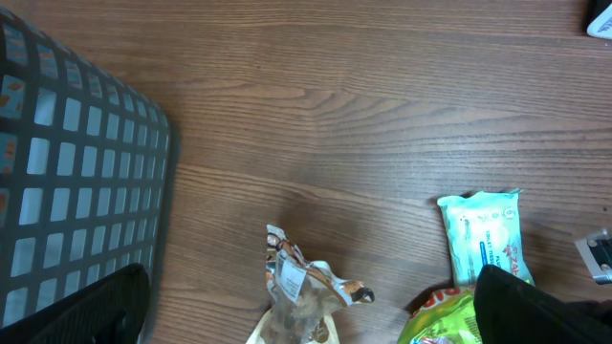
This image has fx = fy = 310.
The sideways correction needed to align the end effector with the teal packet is 18 cm to the right.
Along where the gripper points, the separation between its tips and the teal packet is 20 cm.
